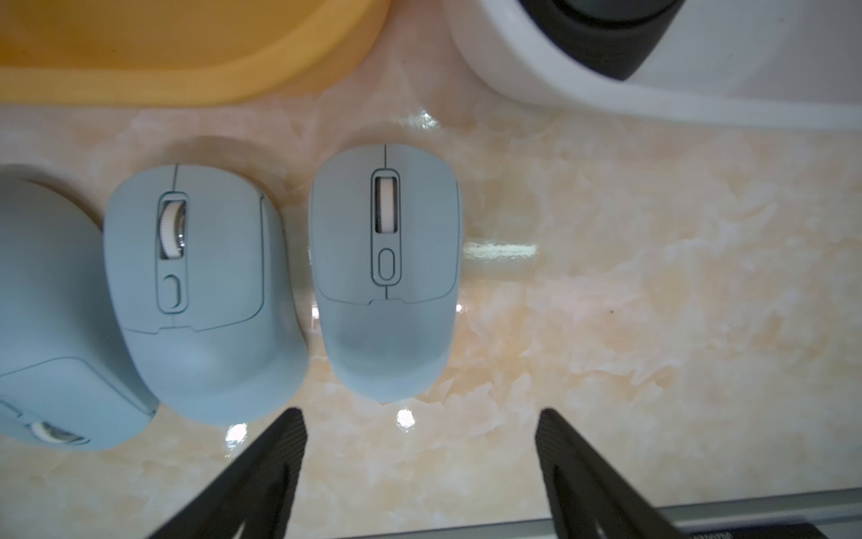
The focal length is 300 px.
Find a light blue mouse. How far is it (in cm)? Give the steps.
Position in the image: (384, 214)
Edge pixels: (381, 144), (393, 400)
Span in the image = √((393 - 381)² + (400 - 144)²) = 256 px
Real span ≈ 9.2 cm
Depth = focal length · real span / span in the image = 300 · 9.2 / 256 = 10.8 cm
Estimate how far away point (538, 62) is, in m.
0.064
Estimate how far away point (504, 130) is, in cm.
12.8
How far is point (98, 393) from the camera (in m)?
0.117
